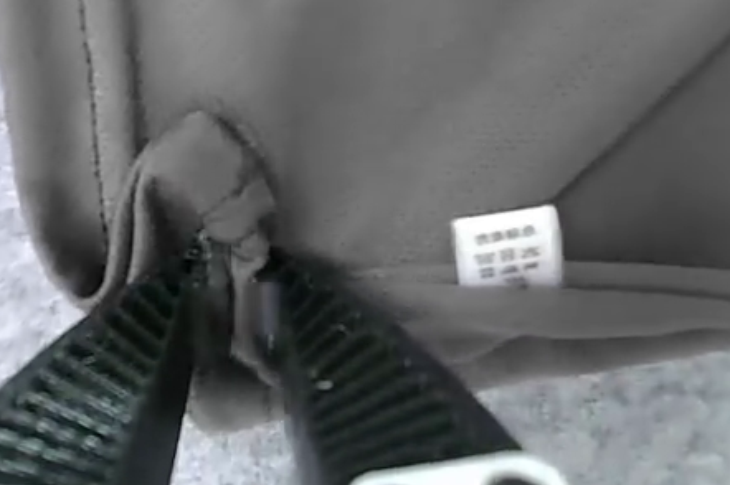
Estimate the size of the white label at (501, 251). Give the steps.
Real size ≈ 1.7 cm
Edge pixels: (454, 256), (561, 245)
Size in pixels = √((561 − 454)² + (256 − 245)²) = 108 px
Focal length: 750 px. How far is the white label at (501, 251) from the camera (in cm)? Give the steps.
Depth = focal length × real size ÷ size in pixels = 750 × 1.7 ÷ 108 = 11.8 cm
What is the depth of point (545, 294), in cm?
12.0
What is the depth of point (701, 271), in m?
0.120
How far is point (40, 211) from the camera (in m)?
0.120
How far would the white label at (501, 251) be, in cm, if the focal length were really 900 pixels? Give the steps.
Depth = focal length × real size ÷ size in pixels = 900 × 1.7 ÷ 108 = 14.2 cm
